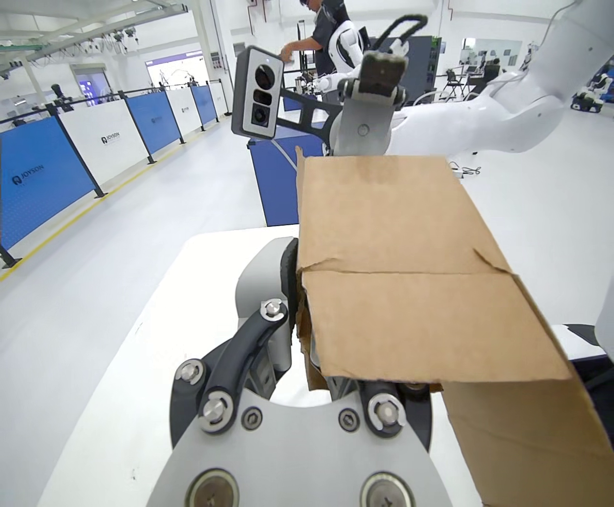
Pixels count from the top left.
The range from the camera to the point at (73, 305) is 4.7 feet.
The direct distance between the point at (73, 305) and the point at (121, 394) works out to 5.3 feet.
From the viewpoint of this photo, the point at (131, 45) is 18.4 feet away.
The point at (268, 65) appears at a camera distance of 0.6 feet.
